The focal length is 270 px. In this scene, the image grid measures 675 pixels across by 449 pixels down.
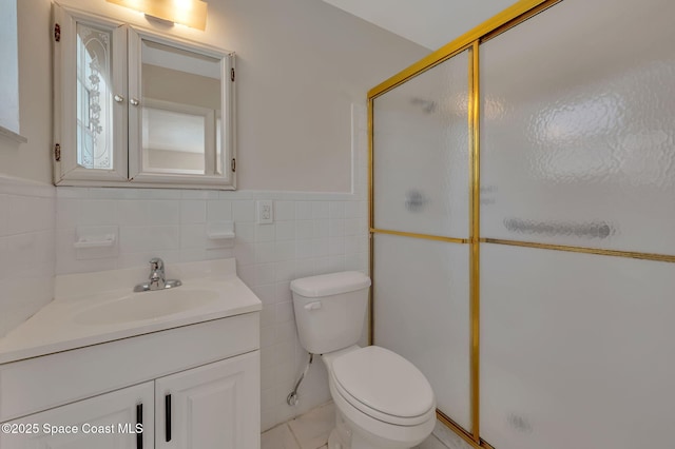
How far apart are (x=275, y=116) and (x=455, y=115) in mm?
880

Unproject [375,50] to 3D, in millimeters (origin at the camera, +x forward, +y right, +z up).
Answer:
(1768, 248, 1126)

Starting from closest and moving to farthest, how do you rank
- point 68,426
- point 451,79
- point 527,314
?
point 68,426 < point 527,314 < point 451,79

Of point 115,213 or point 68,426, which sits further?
point 115,213

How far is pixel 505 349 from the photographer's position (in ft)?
3.67

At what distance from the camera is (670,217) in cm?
73

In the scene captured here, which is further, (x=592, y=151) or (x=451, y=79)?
(x=451, y=79)

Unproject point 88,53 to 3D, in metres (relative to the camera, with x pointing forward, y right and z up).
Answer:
(1.05, -0.96, 0.66)

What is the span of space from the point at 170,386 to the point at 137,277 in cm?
52

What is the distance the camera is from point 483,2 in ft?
5.22

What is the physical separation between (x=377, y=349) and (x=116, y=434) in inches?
39.1

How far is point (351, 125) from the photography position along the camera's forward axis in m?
1.68

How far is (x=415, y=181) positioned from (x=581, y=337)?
0.92m

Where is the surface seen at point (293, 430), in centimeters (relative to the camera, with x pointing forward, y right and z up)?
(142, -23, -107)

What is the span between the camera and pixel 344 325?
4.60ft

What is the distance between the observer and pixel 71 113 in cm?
102

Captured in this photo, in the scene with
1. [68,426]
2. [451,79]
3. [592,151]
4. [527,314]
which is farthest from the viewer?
[451,79]

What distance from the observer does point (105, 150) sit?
108cm

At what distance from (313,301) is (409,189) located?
0.79m

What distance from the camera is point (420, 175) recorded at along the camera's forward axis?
144cm

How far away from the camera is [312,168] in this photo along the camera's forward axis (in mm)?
1548

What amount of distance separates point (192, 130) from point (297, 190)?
1.85 feet

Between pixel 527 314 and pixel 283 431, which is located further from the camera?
pixel 283 431
